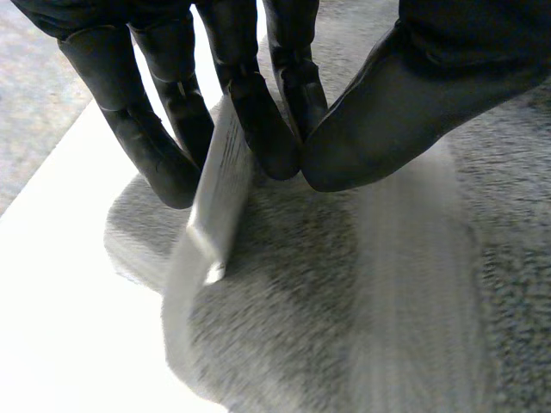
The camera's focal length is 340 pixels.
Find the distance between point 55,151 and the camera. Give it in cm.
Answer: Roughly 55.7 centimeters.
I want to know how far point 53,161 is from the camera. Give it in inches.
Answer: That's 20.9 inches.
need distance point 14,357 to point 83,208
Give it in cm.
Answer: About 15.2 centimeters.
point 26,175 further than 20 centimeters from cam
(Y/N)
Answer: Y
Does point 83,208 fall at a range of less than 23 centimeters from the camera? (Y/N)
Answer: N
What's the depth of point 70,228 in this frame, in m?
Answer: Roughly 0.359 meters from the viewpoint.
